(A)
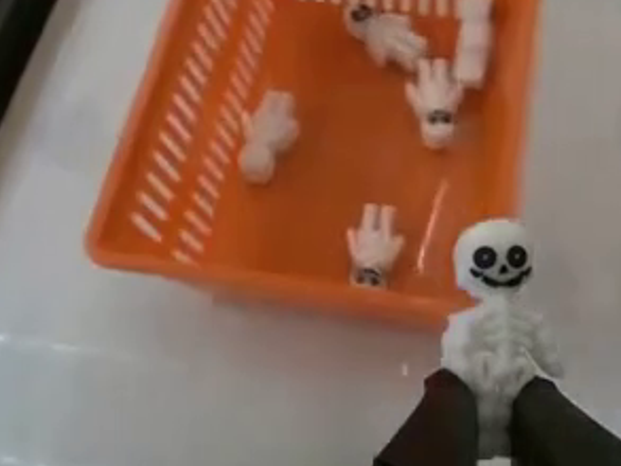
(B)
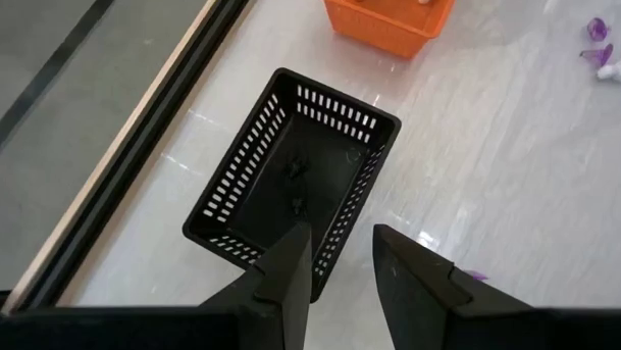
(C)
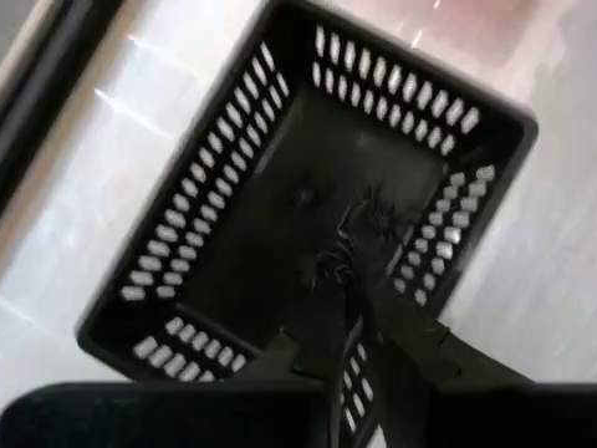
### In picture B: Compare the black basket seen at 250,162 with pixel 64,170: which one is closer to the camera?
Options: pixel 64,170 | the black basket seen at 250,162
the black basket seen at 250,162

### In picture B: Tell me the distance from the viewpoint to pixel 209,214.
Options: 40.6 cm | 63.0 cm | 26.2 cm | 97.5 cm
26.2 cm

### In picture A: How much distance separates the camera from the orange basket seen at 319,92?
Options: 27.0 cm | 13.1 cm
27.0 cm

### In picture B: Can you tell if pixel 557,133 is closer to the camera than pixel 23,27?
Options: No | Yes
Yes

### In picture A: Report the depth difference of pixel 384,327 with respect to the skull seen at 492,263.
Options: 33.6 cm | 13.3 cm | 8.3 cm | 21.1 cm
13.3 cm

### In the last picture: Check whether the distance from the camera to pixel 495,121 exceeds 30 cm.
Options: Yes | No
No

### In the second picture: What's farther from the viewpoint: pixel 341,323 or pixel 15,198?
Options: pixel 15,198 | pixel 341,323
pixel 15,198

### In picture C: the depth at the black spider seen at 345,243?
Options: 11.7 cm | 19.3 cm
19.3 cm

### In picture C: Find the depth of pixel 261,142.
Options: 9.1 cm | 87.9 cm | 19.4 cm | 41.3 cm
19.4 cm

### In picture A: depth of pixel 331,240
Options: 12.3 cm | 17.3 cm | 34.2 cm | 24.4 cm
24.4 cm

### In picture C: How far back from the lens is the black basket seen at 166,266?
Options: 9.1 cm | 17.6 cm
17.6 cm

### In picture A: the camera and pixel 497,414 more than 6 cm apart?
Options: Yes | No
Yes

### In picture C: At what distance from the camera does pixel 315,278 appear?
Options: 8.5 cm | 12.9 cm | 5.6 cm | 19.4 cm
19.4 cm

